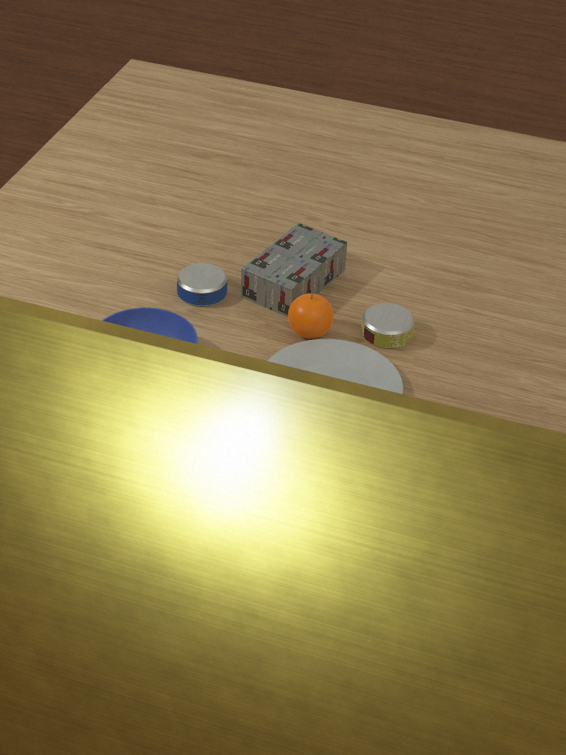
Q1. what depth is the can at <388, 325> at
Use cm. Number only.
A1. 203

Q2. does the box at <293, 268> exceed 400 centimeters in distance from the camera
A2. No

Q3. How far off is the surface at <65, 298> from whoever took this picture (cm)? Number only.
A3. 211

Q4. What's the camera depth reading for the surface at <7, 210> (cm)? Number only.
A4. 231

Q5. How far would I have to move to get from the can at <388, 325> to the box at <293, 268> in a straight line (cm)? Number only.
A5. 19

